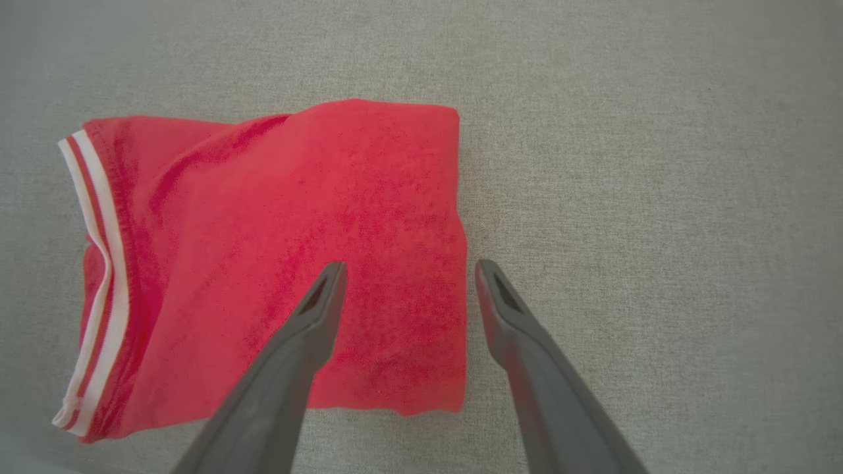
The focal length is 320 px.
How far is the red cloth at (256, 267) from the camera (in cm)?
17.4
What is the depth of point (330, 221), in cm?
16.3
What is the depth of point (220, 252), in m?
0.163
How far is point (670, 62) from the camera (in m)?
0.213
